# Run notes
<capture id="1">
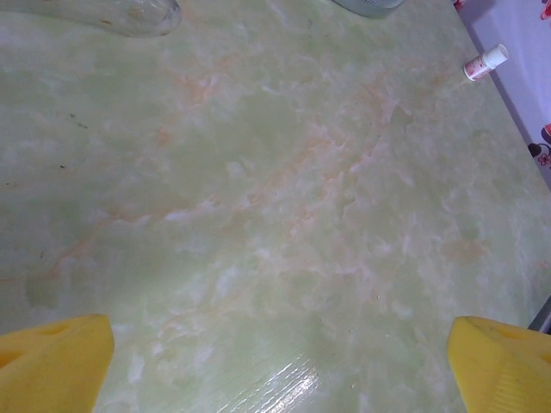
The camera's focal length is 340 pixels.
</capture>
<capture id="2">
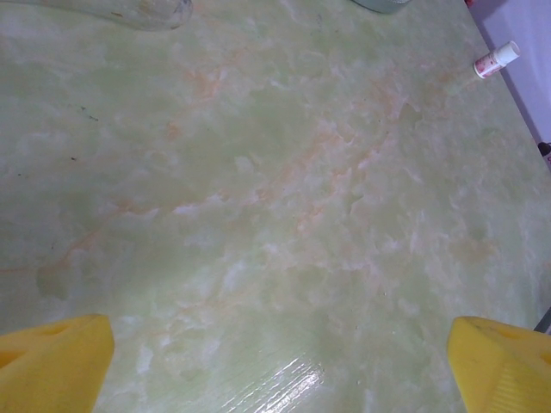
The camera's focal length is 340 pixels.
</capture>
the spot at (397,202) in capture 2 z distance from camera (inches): 13.0
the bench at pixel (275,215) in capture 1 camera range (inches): 10.3
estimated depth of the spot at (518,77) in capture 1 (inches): 22.8
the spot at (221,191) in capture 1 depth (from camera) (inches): 9.7
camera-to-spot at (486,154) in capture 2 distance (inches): 17.5
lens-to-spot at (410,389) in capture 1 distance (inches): 10.9
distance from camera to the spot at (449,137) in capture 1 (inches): 16.8
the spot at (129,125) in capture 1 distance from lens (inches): 8.9
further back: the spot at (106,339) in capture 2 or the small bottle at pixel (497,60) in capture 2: small bottle at pixel (497,60) in capture 2
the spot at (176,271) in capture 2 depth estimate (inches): 8.3
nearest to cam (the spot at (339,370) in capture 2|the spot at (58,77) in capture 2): spot at (58,77) in capture 2
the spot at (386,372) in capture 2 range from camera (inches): 10.5
